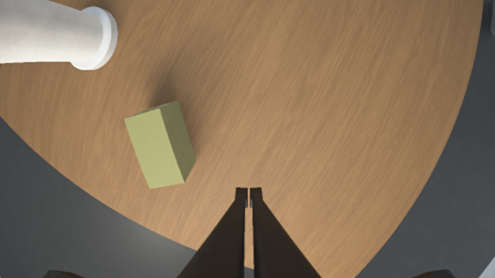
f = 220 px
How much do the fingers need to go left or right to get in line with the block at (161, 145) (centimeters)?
9.0 cm to the left
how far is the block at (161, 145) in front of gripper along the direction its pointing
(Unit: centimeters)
7.7 cm
